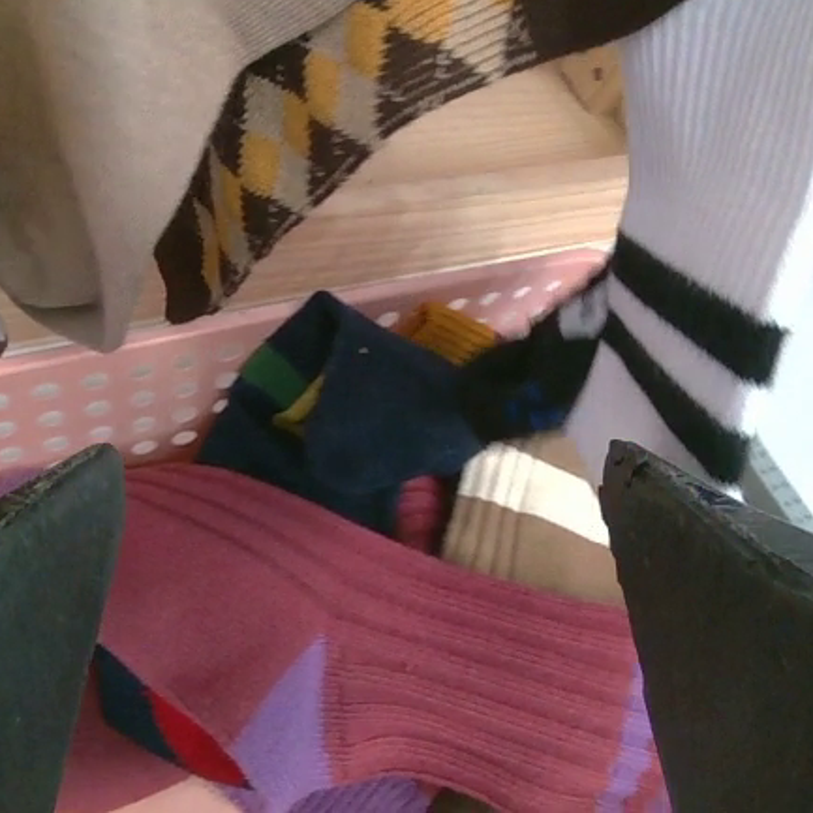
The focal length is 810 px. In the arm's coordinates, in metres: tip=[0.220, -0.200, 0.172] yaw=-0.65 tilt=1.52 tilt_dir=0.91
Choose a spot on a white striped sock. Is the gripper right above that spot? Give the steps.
White striped sock: at (736, 156)
Going straight down, the gripper lands at: (284, 635)
Offset right in the picture ≈ 0.046 m
Offset up in the picture ≈ 0.027 m
Picture right, in the arm's axes = (cos(yaw), sin(yaw)) = (cos(-0.65), sin(-0.65)) = (0.796, -0.605)
Picture up, in the arm's axes = (-sin(yaw), cos(yaw)) = (0.605, 0.796)
Move = offset right · picture right + offset up · picture up = 0.046 · (0.796, -0.605) + 0.027 · (0.605, 0.796) = (0.053, -0.006) m
Goal = tip + move = (0.220, -0.200) + (0.053, -0.006) = (0.273, -0.206) m
Length of the move = √(0.053² + (-0.006)²) = 0.053 m
Lined up (within 0.02 m)? 0.053 ≥ 0.02, so no
